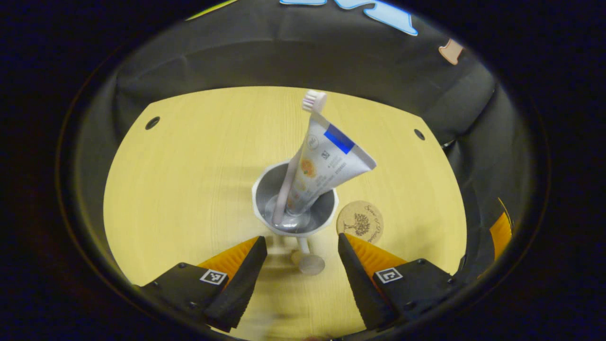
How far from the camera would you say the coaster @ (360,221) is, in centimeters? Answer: 27.5
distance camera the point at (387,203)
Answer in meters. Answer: 0.308
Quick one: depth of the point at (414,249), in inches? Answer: 10.1
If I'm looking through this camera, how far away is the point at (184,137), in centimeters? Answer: 30.7
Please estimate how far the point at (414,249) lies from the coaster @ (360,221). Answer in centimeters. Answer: 20.3
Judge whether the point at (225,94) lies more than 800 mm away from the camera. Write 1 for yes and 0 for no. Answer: 0
